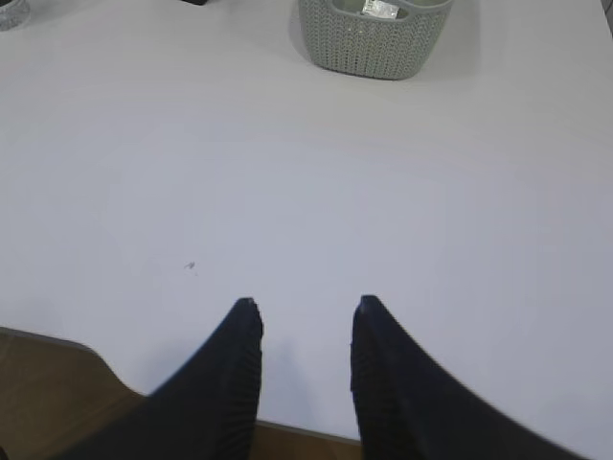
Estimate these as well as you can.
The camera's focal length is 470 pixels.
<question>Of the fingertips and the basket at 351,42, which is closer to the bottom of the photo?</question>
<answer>The fingertips.</answer>
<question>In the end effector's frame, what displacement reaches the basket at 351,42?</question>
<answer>0.054 m to the right, 0.033 m up and 0.384 m forward.</answer>
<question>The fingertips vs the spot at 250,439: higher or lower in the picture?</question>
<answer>Higher.</answer>
